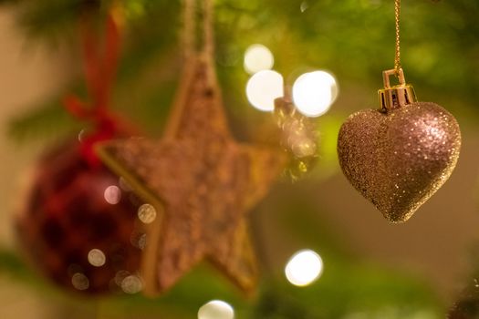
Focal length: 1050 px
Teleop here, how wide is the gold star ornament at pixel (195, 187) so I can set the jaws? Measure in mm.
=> Somewhere near 67 millimetres.
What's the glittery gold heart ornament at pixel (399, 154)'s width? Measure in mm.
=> 38 millimetres, roughly.
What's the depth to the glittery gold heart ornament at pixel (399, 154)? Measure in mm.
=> The depth is 329 millimetres.
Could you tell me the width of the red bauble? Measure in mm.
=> My estimate is 64 millimetres.
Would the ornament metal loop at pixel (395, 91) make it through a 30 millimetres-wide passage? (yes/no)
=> Yes
